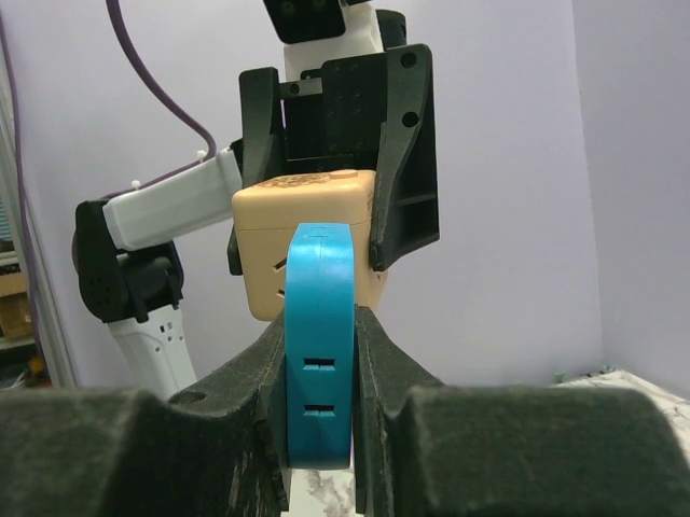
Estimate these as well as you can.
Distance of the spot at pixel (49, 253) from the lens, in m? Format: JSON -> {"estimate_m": 0.706}
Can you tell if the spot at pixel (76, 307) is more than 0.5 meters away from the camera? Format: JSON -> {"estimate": true}
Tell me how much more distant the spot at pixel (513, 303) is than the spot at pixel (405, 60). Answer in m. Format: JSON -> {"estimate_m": 0.652}
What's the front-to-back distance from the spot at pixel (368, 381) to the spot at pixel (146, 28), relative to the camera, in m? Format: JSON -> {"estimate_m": 0.602}
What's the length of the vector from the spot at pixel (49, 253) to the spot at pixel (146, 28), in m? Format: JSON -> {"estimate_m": 0.409}
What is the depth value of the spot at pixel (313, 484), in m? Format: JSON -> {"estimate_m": 0.652}
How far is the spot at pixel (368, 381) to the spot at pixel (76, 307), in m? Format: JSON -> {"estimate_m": 0.801}
